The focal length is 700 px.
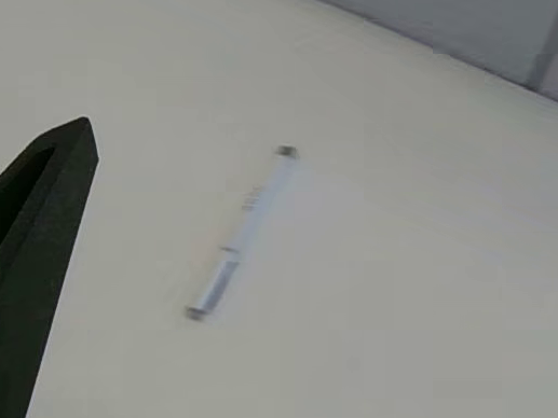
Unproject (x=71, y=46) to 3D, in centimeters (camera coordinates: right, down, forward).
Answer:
(-17.4, -13.7, 58.3)

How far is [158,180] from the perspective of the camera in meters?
0.509

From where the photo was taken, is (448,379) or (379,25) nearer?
(448,379)

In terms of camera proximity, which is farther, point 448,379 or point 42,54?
point 42,54

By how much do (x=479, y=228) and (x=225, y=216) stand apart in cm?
17.9

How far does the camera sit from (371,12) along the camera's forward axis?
0.575 m

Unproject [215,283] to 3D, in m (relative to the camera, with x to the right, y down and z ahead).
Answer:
(-0.041, 0.048, 0.462)

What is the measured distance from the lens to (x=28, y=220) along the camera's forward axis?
0.100 meters

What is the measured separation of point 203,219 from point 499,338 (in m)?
0.212

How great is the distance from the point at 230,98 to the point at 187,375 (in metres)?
0.227

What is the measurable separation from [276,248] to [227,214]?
0.044 m

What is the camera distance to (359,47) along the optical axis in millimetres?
589

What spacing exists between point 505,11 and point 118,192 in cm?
31.5

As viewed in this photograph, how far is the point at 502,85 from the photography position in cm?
56.7

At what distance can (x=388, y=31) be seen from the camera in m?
0.595

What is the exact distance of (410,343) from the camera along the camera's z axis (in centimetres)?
44.2

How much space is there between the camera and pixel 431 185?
20.09 inches

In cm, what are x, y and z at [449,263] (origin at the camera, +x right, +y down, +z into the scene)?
(11.6, 3.6, 47.3)

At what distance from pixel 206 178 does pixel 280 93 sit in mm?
101

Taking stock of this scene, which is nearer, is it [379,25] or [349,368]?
[349,368]

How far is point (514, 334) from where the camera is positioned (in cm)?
44.5
